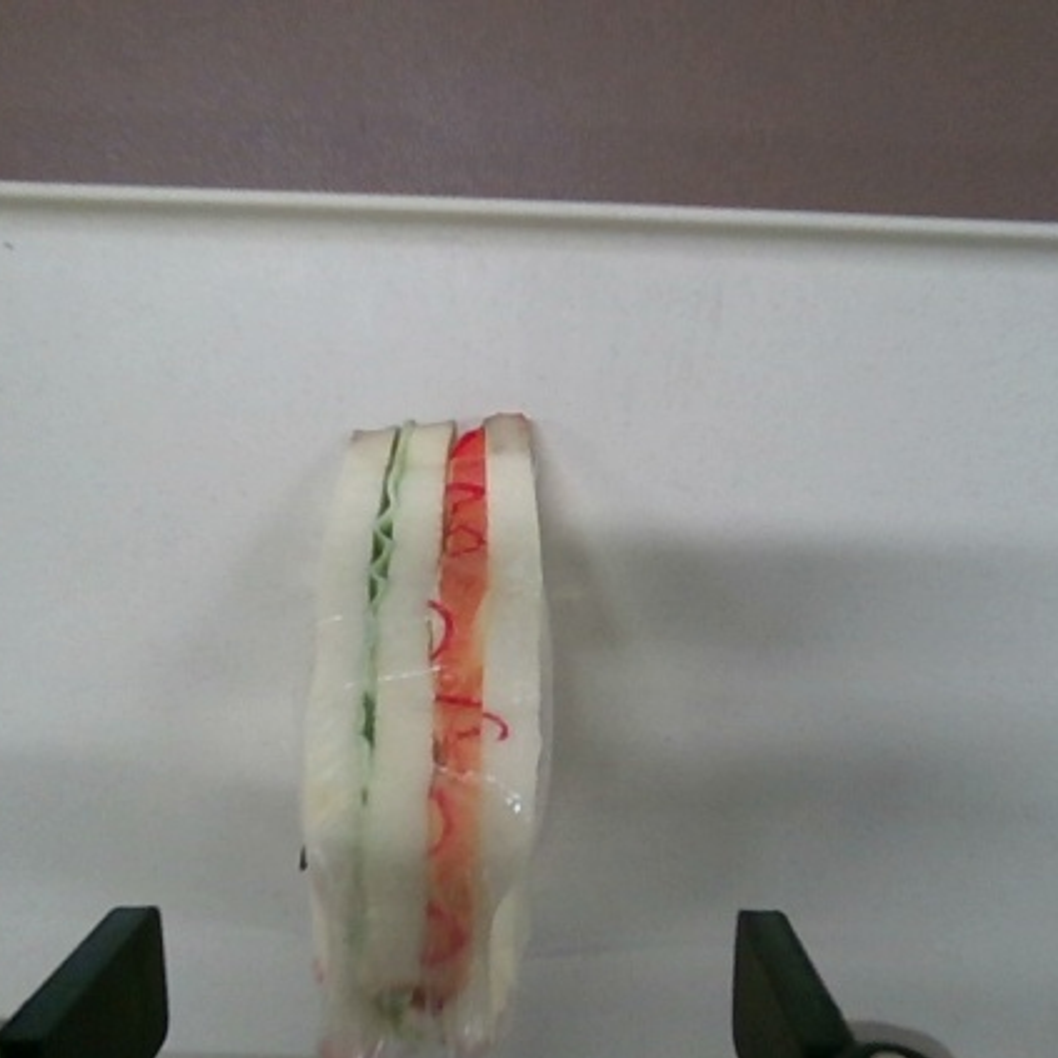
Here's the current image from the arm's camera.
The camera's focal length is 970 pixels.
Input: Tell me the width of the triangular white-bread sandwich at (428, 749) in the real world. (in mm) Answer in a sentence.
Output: The physical width of the triangular white-bread sandwich at (428, 749) comes out to 50 mm.
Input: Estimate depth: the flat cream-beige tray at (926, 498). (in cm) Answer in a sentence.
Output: In this image, the depth of the flat cream-beige tray at (926, 498) is roughly 25.4 cm.
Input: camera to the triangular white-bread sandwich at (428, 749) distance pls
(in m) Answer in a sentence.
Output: The camera is separated from the triangular white-bread sandwich at (428, 749) by 0.197 m.
